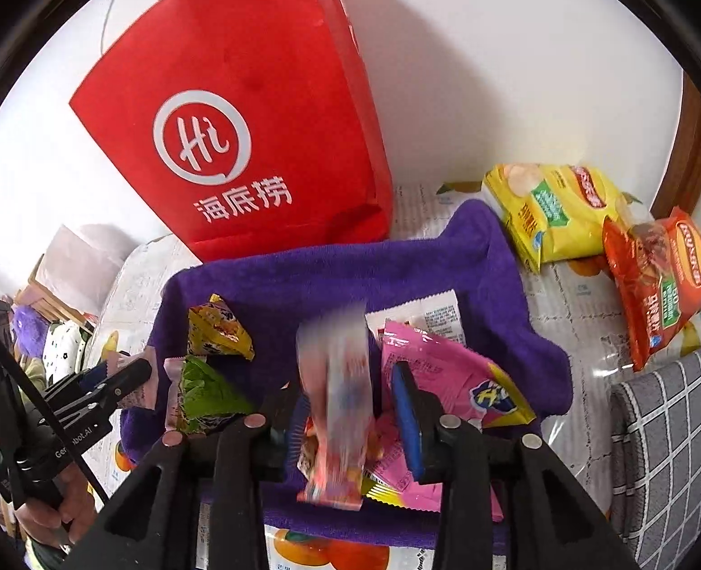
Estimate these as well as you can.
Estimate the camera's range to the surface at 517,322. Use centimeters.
Roughly 15.5 centimeters from the viewpoint.
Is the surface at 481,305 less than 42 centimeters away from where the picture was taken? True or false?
True
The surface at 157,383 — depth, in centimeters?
Estimated at 17.2 centimeters.
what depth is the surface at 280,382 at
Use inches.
8.0 inches.
